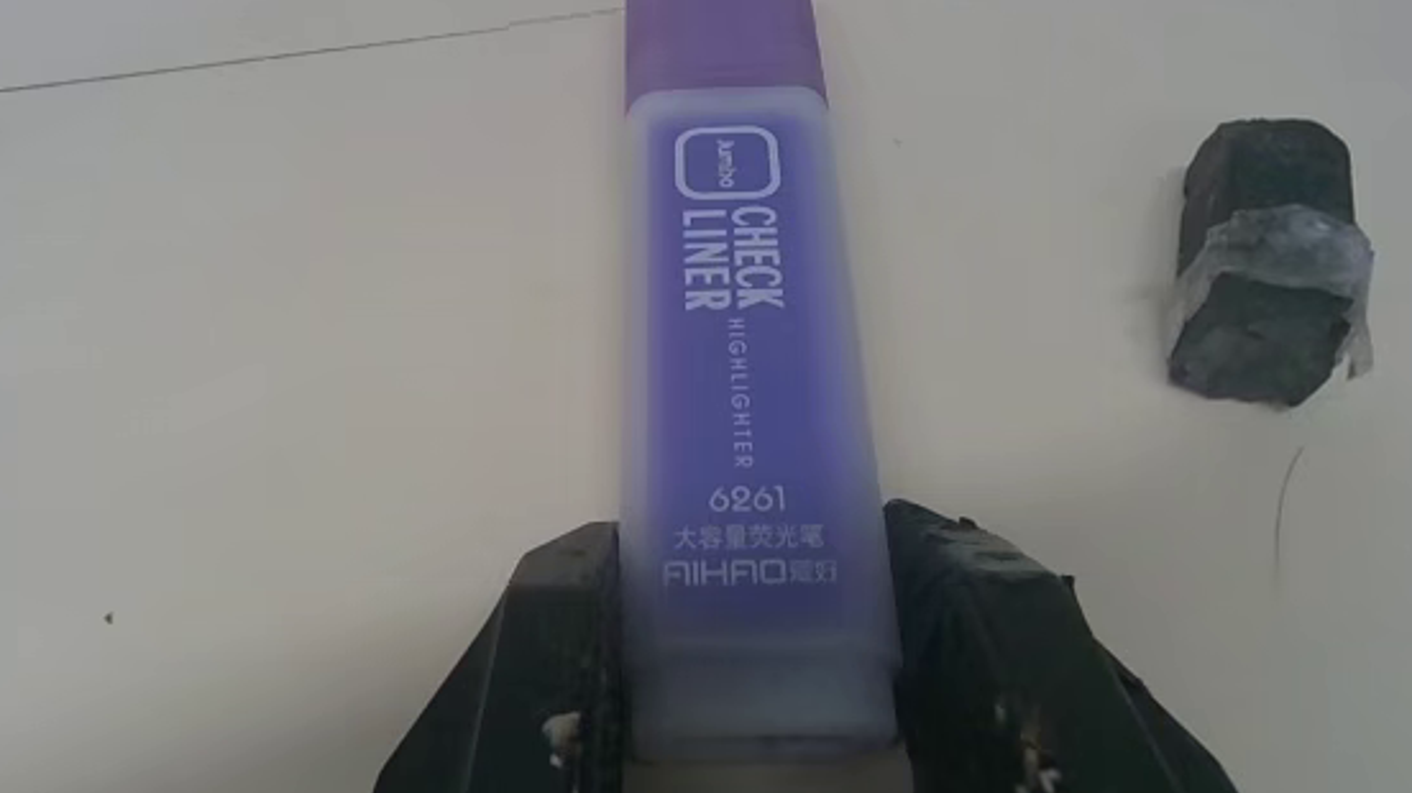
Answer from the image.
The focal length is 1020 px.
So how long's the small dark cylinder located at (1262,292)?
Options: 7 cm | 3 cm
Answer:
3 cm
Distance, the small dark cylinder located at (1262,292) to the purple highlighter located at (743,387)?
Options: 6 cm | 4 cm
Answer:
6 cm
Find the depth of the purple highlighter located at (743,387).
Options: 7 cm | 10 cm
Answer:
10 cm
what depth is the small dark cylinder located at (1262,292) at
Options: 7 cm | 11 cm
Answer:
11 cm
